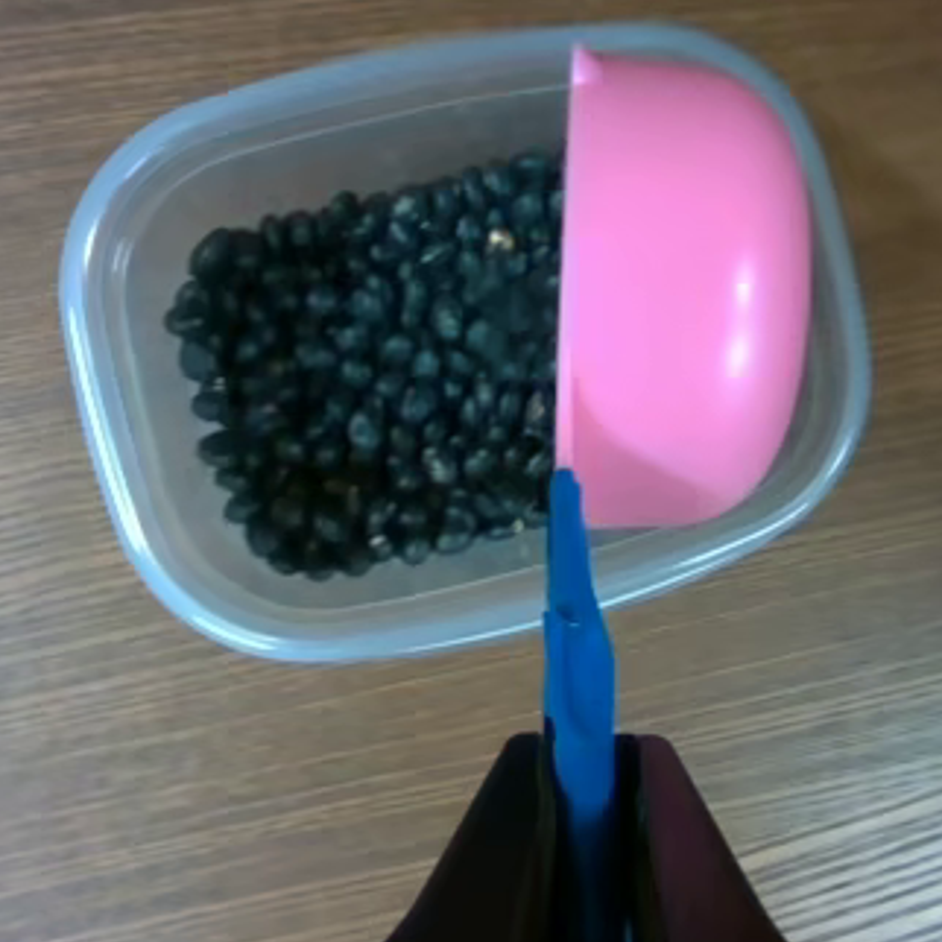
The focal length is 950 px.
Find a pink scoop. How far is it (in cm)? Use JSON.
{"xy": [683, 302], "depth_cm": 11.7}
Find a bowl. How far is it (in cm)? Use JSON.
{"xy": [378, 118], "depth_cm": 19.9}
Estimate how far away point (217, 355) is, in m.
0.218
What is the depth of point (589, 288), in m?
0.117
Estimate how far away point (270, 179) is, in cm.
20.6
